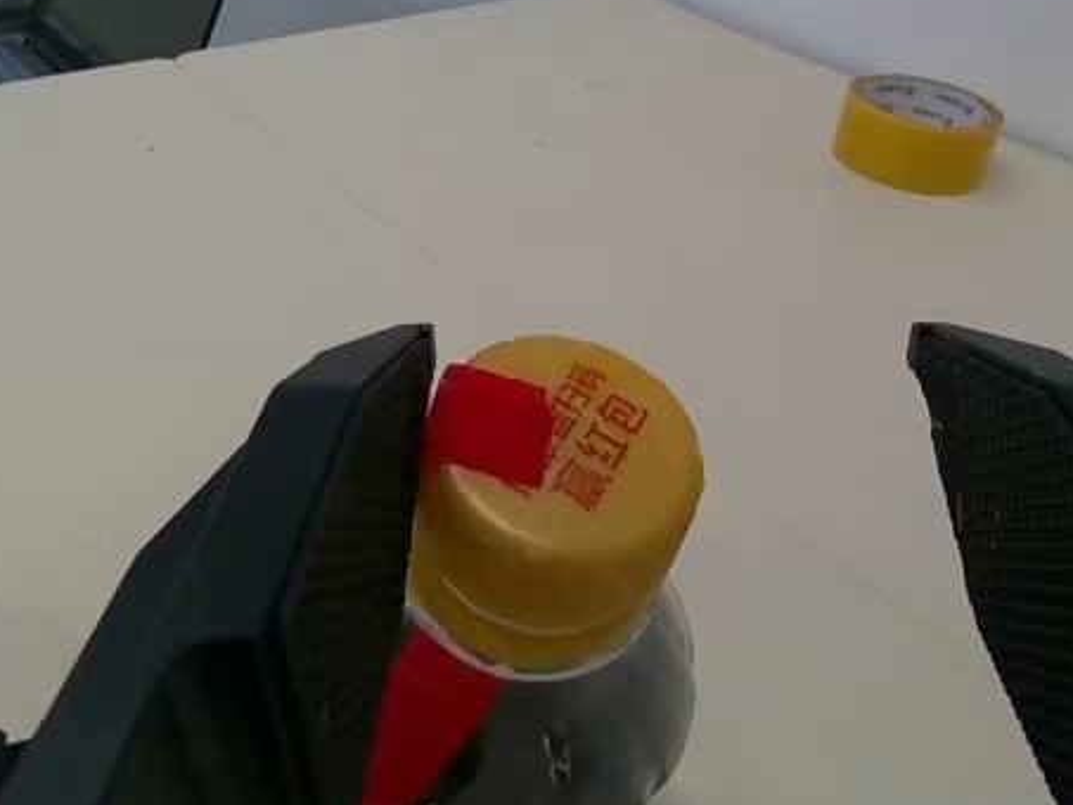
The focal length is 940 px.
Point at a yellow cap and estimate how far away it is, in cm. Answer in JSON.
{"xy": [538, 578], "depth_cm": 9.4}
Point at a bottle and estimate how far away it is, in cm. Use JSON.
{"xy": [545, 666], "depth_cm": 10.4}
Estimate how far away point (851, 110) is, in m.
0.57
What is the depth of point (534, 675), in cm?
10.6
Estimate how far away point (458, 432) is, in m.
0.09
